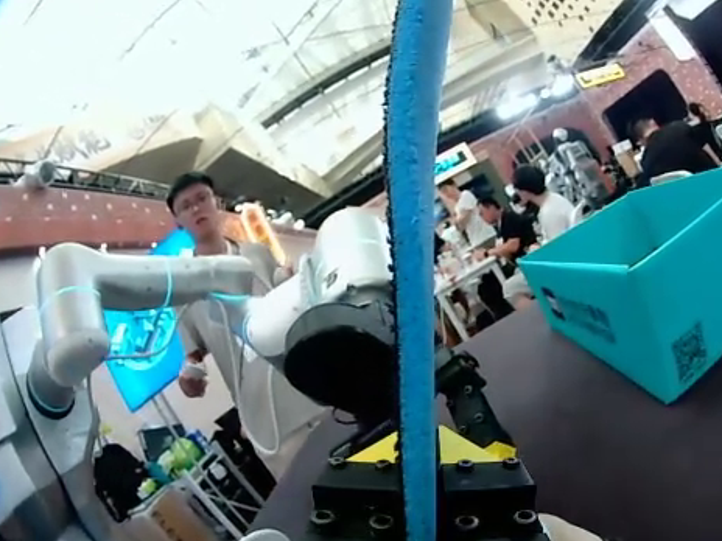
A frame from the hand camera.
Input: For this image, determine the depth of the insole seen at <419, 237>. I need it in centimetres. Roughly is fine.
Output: 6 cm
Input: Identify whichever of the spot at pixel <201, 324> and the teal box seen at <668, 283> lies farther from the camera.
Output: The spot at pixel <201, 324>
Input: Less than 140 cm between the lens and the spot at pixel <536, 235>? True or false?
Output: False
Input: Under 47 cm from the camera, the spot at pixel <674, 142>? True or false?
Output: False
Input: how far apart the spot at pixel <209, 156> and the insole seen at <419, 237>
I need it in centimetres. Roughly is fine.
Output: 583 cm
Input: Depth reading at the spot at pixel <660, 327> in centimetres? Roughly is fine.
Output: 18 cm
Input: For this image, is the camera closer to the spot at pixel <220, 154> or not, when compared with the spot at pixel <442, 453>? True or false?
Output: False
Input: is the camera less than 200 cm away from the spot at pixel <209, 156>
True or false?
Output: False
